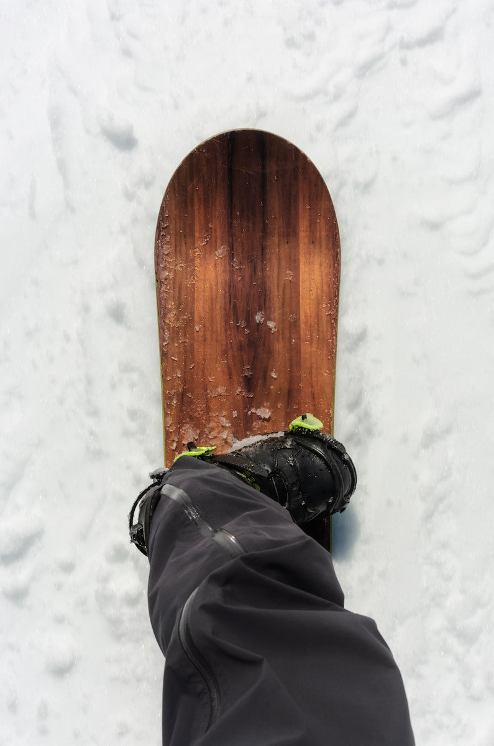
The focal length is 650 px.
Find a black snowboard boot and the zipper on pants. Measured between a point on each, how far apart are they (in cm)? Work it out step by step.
Black snowboard boot: pixel (274, 474), depth ~ 98.6 cm
Zipper on pants: pixel (186, 613), depth ~ 61.5 cm
Gap in the image plane ~ 12.5 cm
Depth gap = 98.6 - 61.5 = 37.1 cm
Straight-line distance = sqrt(gap in the image plane**2 + depth gap**2) = sqrt(12.5**2 + 37.1**2) = 39.1 cm
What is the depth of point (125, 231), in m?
1.150
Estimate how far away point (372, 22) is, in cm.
117.0
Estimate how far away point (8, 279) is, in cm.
115.8
